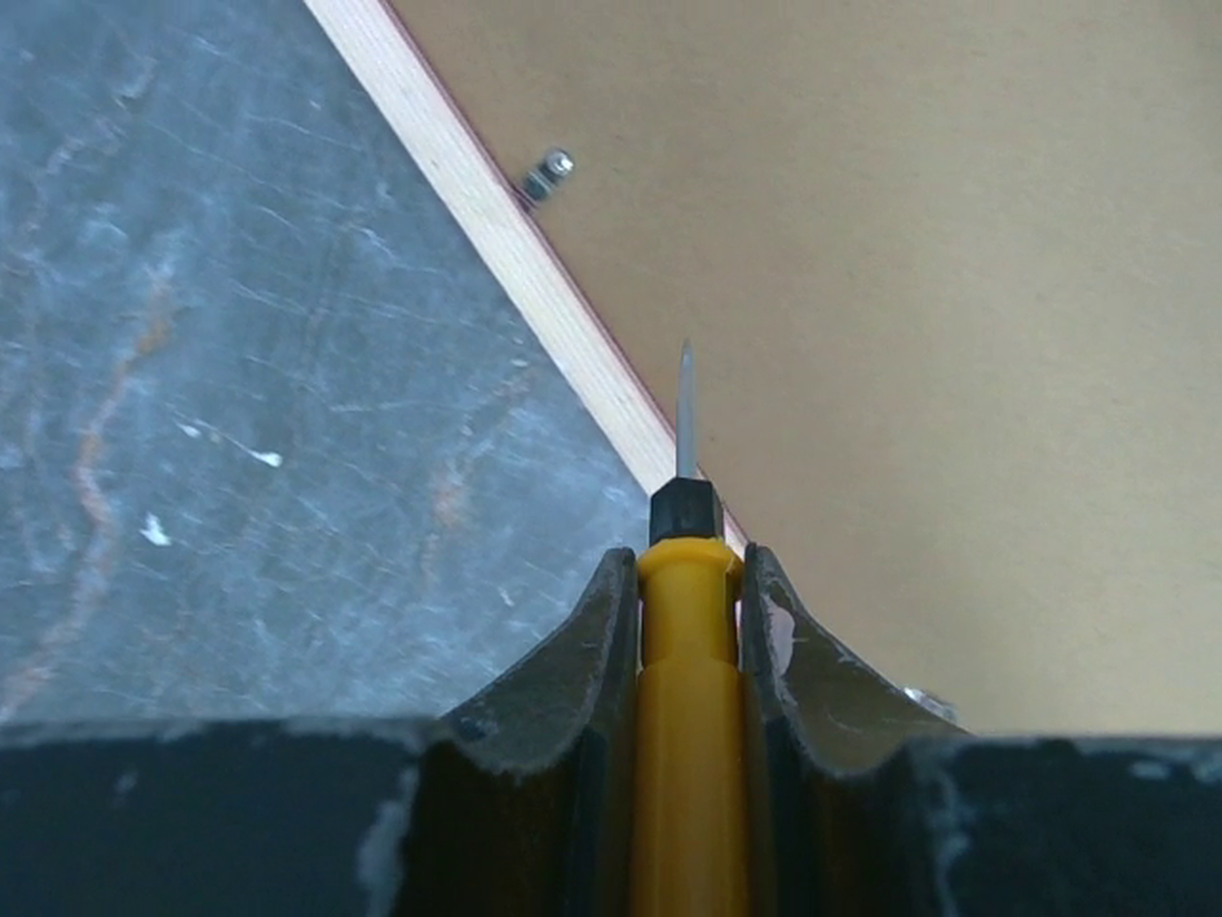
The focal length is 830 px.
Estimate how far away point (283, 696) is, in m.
0.28
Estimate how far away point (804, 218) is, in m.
0.23
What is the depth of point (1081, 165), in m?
0.22
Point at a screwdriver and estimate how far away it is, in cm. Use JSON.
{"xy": [682, 644], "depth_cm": 10.0}
